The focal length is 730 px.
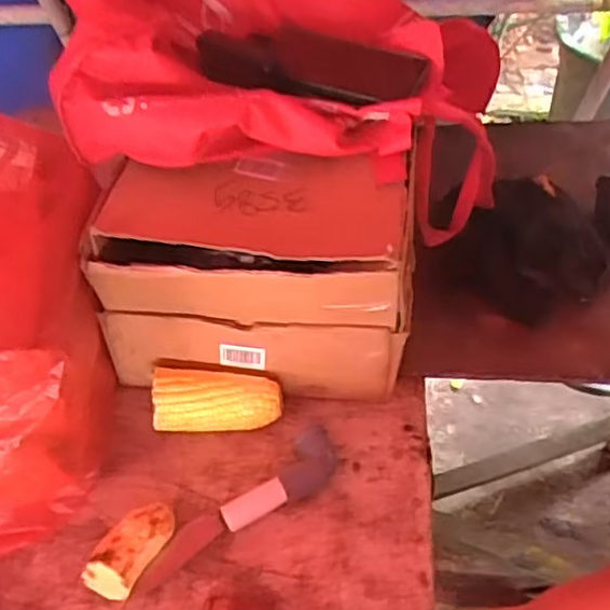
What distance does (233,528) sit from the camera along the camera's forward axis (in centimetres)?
58.3

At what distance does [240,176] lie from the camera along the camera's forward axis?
642 millimetres

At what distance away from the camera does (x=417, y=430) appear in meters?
0.656

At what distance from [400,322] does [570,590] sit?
0.841ft

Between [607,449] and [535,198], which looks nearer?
[535,198]

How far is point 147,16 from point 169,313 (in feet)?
0.854

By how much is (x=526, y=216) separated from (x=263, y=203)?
0.322 metres

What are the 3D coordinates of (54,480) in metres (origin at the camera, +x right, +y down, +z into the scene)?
(-0.195, 0.136, 0.565)

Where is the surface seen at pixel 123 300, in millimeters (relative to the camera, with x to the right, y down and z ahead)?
(-153, -4, 613)

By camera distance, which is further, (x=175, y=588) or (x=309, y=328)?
(x=309, y=328)

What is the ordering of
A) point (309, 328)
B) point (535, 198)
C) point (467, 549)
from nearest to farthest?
point (309, 328) → point (535, 198) → point (467, 549)

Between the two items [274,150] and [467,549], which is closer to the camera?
[274,150]

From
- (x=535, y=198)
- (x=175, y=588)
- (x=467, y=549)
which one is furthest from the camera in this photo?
(x=467, y=549)

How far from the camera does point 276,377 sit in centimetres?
66.1

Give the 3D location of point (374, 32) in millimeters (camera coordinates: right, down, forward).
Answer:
(69, -270, 720)

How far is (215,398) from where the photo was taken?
0.633 m

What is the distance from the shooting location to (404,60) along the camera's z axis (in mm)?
703

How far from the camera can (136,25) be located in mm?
610

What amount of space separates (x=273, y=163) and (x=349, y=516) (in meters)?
0.316

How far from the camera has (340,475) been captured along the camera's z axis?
0.621 m

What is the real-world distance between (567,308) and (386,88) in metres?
0.291

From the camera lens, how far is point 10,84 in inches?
58.46

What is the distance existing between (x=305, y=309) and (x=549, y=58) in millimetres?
2206
